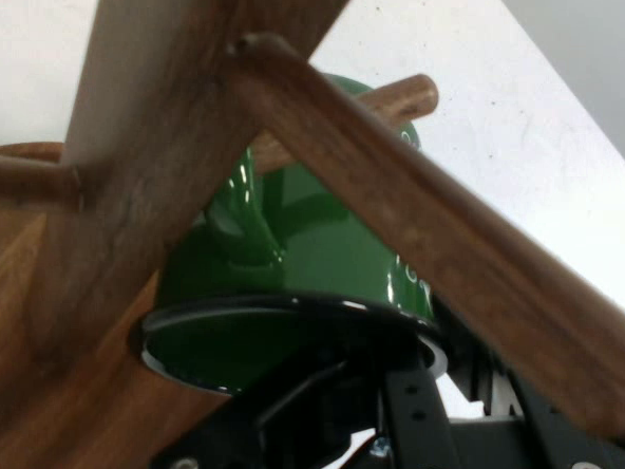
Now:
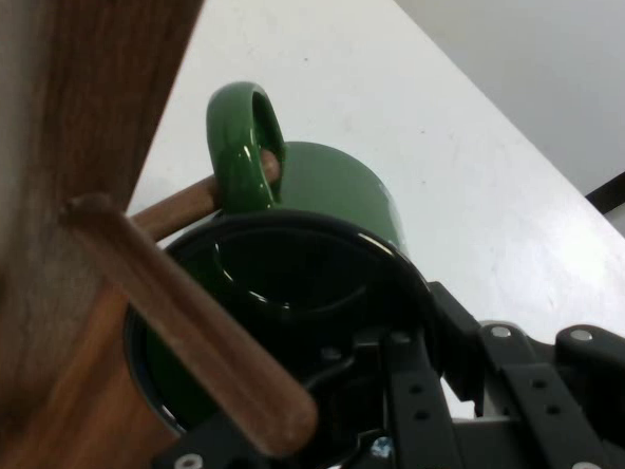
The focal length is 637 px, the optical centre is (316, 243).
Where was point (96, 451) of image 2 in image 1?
[143, 406]
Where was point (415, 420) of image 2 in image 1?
on the gripper
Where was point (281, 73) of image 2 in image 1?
[351, 25]
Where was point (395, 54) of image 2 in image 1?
[468, 19]
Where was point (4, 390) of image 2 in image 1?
[59, 324]
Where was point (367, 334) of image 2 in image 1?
moved
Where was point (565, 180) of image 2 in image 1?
out of view
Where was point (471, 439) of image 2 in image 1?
on the gripper
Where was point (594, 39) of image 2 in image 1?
out of view
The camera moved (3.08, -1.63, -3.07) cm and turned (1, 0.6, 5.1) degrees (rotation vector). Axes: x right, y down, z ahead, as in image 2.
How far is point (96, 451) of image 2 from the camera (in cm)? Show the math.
Same point in image 1: (143, 406)
Lens distortion: small
Corrected for the turn = (143, 406) rotated by (-1, -0.6, -5.1) degrees = (151, 434)
Shift in x = 151 - 96 = 55 px
Pixels from centre = 151 - 316 = -165 px
Depth = (focal length * move right - pixels from centre * move ahead) / shift = (637 * 3.08 - (-165) * (-3.07)) / 55 = (1961.96 - 506.55) / 55 = 1455.41 / 55 = 26.5 cm
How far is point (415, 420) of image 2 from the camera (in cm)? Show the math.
Same point in image 1: it moves with the camera, so can't triangulate
Depth: about 11.0 cm
